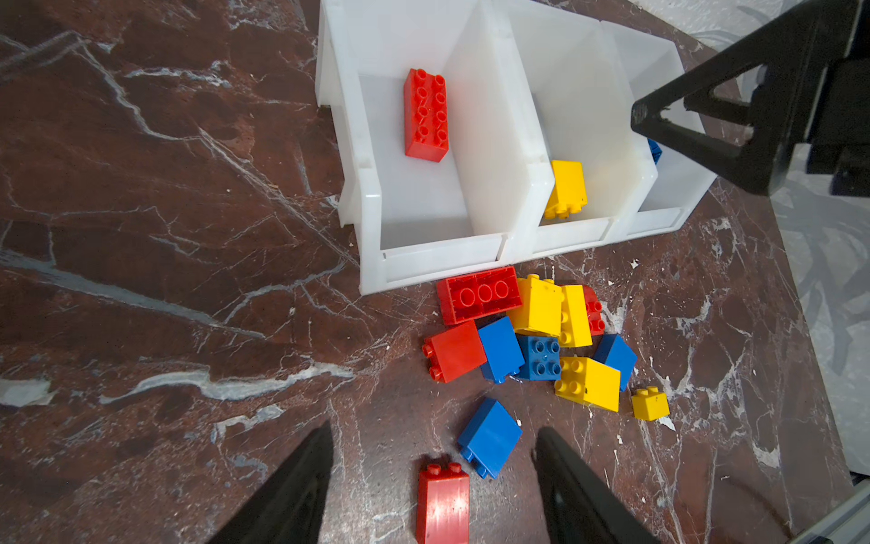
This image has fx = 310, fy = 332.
Operator: In a top-to-bottom list of what's in the photo, would the blue brick at 489,434 be placed ahead of the long red brick at 426,115?
1) no
2) yes
Robot: 1
Operator: With y measured upward from the image's bottom edge, is the y of the long red brick at 426,115 greater than the y of the blue brick at 489,434?
1) yes
2) no
Robot: 1
